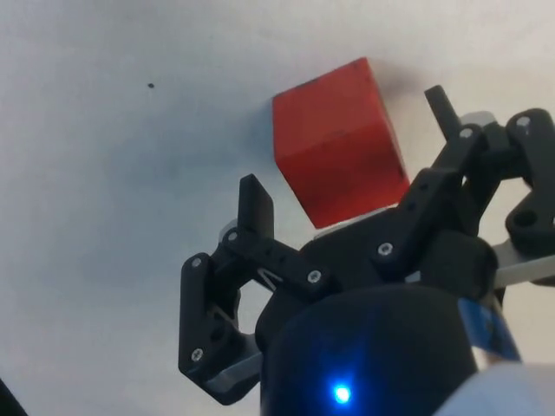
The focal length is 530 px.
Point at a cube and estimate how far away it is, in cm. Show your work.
Position in the image: (339, 144)
Edge pixels: (277, 165), (391, 126)
Apparent span = sqrt((391 - 277)^2 + (165 - 126)^2) = 120 px
Actual span: about 5.0 cm
Depth = focal length * actual span / apparent span = 530 * 5.0 / 120 = 22.1 cm
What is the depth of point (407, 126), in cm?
27.4
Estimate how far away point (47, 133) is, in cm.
27.3
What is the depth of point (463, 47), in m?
0.245
